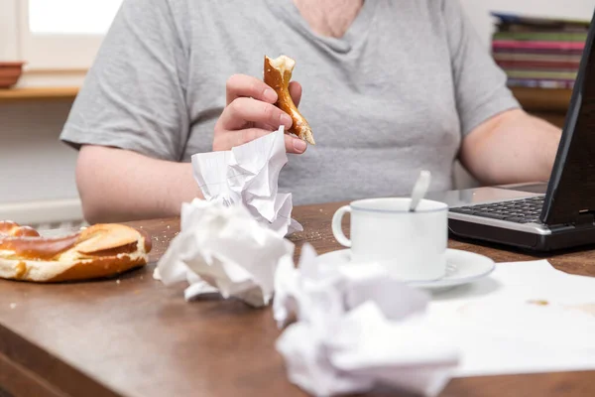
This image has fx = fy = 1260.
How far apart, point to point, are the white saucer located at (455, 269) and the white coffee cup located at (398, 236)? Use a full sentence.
The white saucer located at (455, 269) and the white coffee cup located at (398, 236) sit about 9 cm from each other.
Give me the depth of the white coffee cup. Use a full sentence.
The camera sees the white coffee cup at a depth of 105 cm.
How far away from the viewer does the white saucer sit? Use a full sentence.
Relative to the camera, the white saucer sits at a depth of 111 cm.
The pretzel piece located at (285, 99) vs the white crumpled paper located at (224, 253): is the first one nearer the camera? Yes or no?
No
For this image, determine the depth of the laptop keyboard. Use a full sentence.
In camera coordinates, the laptop keyboard has a depth of 135 cm.
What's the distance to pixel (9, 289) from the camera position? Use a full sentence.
The photo places pixel (9, 289) at a depth of 112 cm.
